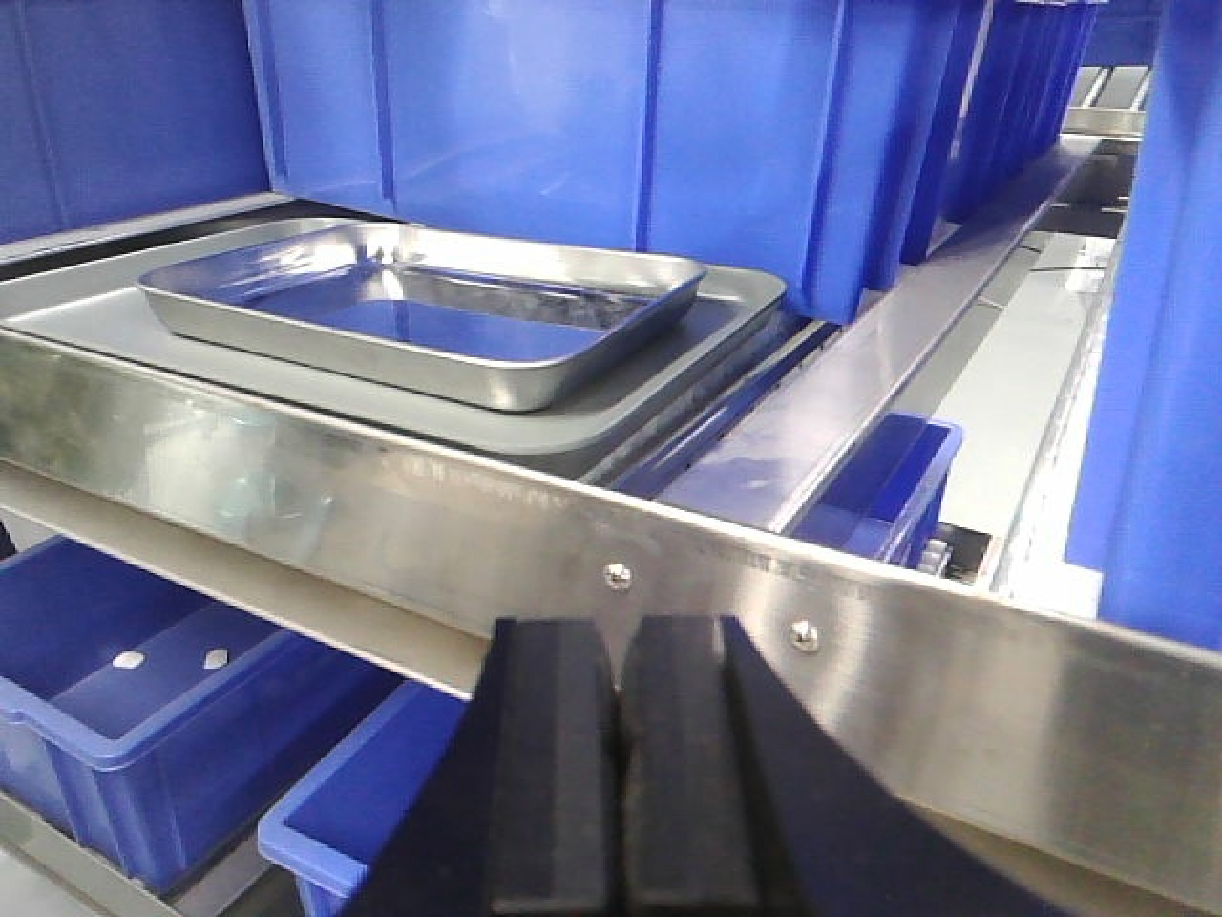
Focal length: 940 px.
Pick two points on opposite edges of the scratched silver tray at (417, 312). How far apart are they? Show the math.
Physical size: about 24.0 cm
Edges: (140, 279), (644, 340)
Apparent size = sqrt((644 - 140)^2 + (340 - 279)^2) = 508 px
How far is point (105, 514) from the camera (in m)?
0.42
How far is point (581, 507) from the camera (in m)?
0.27
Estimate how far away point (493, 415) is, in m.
0.35
